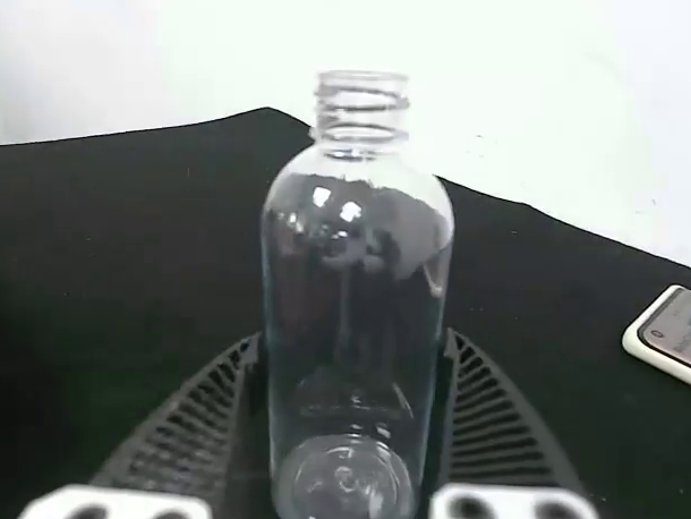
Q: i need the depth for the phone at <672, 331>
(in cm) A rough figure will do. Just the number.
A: 23
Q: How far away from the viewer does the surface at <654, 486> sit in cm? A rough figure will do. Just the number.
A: 16
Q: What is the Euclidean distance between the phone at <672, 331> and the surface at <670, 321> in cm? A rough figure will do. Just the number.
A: 1
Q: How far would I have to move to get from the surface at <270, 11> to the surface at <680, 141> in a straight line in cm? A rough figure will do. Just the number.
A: 39
